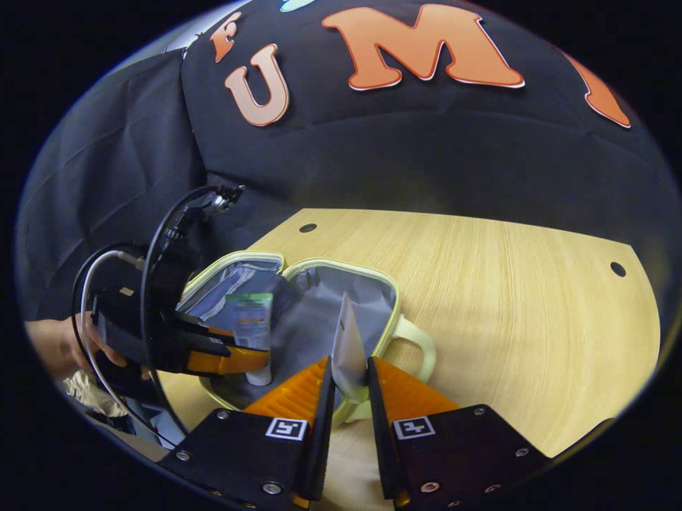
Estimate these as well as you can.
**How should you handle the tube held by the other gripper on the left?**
Grip gently, without squeezing it hard.

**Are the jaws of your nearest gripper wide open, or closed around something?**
They are closed around a thin, pale object.

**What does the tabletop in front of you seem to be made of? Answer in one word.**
Wood

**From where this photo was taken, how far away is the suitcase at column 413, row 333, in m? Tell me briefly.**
Estimated at 0.253 m.

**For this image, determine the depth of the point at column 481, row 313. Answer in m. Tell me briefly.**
Roughly 0.292 m.

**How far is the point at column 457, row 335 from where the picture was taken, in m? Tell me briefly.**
Approximately 0.275 m.

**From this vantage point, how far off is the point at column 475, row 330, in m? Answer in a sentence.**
The point at column 475, row 330 sits about 0.271 m away.

